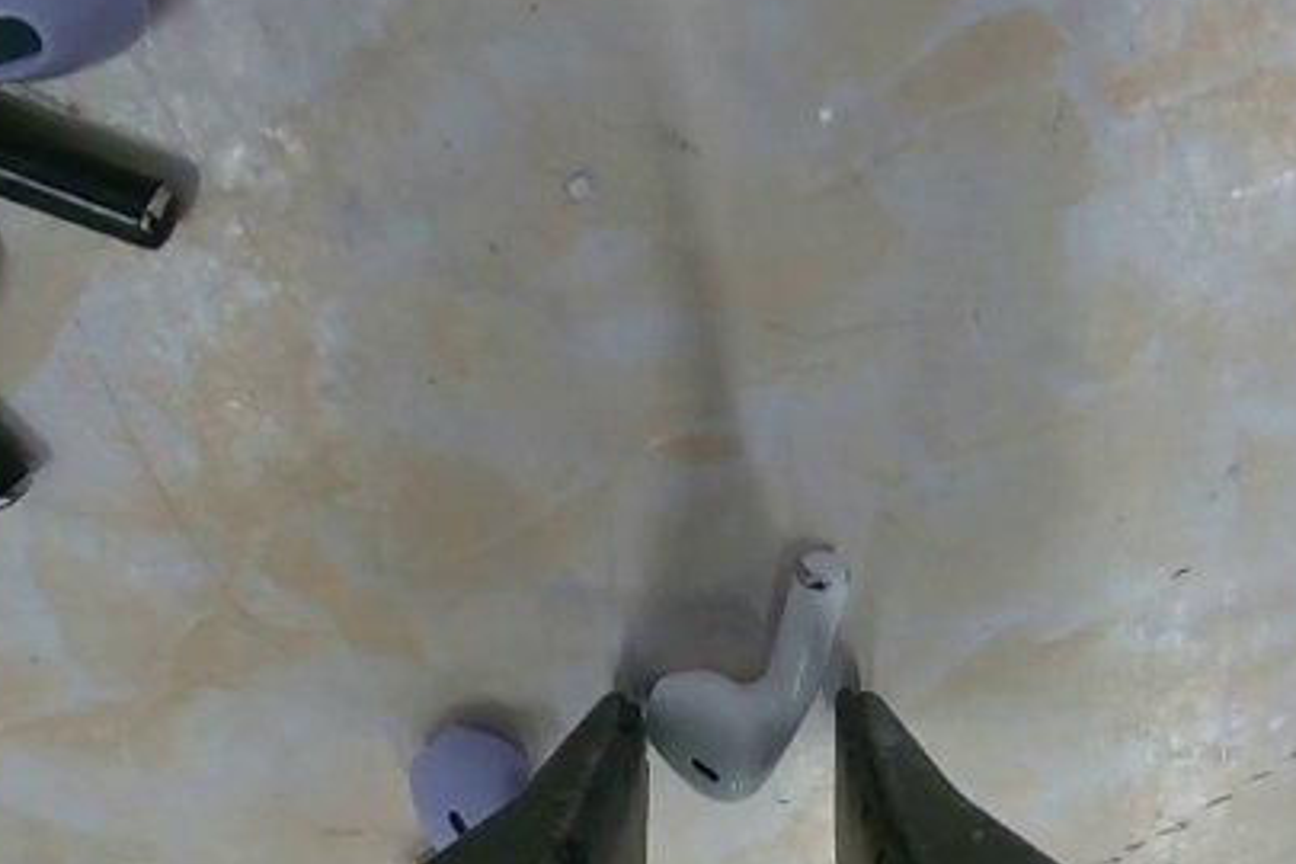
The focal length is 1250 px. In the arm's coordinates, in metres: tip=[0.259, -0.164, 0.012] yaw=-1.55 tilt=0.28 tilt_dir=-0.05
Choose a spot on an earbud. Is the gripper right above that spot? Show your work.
Earbud: pixel (724, 731)
Where the gripper would land: (744, 726)
Error right in the picture ≈ -0.002 m
Error up in the picture ≈ 0.003 m
Picture right, in the arm's axes = (cos(yaw), sin(yaw)) = (cos(-1.55), sin(-1.55)) = (0.021, -1.000)
Picture up, in the arm's axes = (-sin(yaw), cos(yaw)) = (1.000, 0.021)
Move = error right × picture right + error up × picture up = -0.002 × (0.021, -1.000) + 0.003 × (1.000, 0.021) = (0.003, 0.002) m
New position = tip + move = (0.259, -0.164) + (0.003, 0.002) = (0.262, -0.162) m
Distance to move = √(0.003² + 0.002²) = 0.004 m
Lined up (within 0.02 m)? 0.004 < 0.02, so yes
